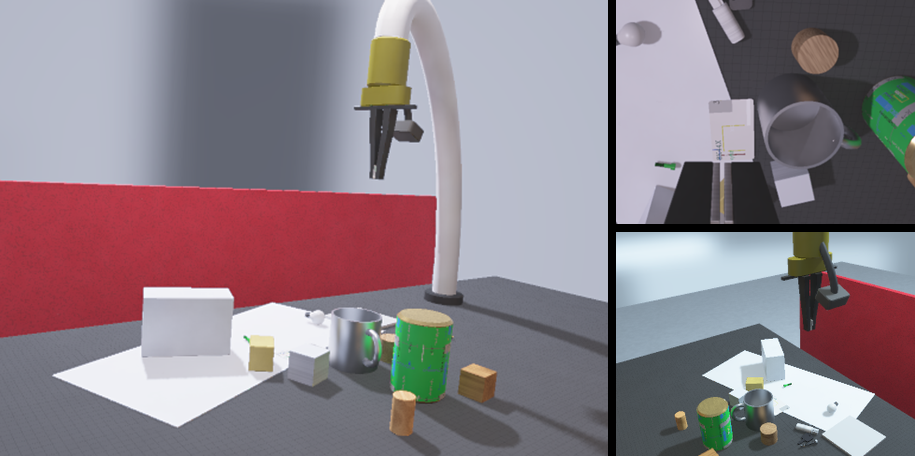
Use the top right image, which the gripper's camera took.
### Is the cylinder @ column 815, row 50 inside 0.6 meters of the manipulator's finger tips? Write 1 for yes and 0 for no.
1

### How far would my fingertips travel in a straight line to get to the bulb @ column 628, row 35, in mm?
272 millimeters.

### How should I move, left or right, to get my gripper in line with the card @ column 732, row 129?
Right.

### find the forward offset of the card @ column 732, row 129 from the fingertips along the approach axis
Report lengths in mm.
282 millimeters.

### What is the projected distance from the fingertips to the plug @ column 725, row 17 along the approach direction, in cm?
26.8 centimeters.

